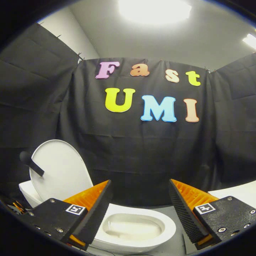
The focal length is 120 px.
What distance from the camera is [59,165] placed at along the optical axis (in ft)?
1.289

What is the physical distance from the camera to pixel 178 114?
3.823 feet

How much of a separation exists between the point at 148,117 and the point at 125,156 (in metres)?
0.504

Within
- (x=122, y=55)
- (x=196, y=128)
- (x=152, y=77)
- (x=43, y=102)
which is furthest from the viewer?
(x=122, y=55)

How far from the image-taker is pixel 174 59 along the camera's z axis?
2150 millimetres

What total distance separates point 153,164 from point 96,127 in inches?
27.49

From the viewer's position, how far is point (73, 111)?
3.871 feet

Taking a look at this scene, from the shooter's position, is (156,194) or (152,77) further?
(152,77)

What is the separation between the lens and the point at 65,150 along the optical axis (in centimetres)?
44.9

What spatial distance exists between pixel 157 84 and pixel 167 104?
1.037ft

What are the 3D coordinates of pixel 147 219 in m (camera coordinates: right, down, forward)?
(0.079, 0.524, 0.398)

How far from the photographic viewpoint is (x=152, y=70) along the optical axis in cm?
132.5

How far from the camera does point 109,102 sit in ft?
4.019

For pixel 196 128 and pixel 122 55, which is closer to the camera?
pixel 196 128

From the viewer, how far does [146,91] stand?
1244 millimetres

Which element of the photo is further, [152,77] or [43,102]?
[152,77]

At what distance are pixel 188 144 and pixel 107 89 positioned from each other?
113.8cm

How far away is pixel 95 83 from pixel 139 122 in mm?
759

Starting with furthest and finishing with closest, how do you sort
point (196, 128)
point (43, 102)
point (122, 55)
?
point (122, 55)
point (196, 128)
point (43, 102)

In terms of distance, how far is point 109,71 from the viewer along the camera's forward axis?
133.2 cm

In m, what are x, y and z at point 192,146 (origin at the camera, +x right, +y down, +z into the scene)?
(0.684, 0.221, 1.093)

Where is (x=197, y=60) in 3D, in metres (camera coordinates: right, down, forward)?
(1.575, -1.876, 1.939)

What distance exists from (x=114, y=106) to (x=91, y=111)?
9.82 inches
